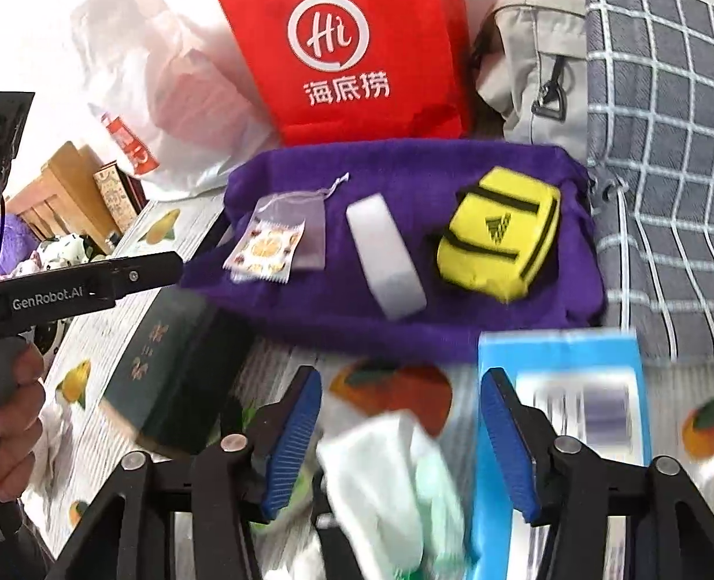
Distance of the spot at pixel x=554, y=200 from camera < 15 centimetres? No
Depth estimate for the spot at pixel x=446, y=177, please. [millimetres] It's 328 millimetres away.
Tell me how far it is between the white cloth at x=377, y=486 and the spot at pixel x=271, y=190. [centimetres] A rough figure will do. Straight line: 33 centimetres.
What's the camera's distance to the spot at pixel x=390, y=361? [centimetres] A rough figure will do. 24 centimetres from the camera.
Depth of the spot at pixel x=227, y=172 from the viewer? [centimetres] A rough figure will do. I'd say 41 centimetres.
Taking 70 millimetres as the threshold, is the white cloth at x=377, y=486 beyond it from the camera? Yes
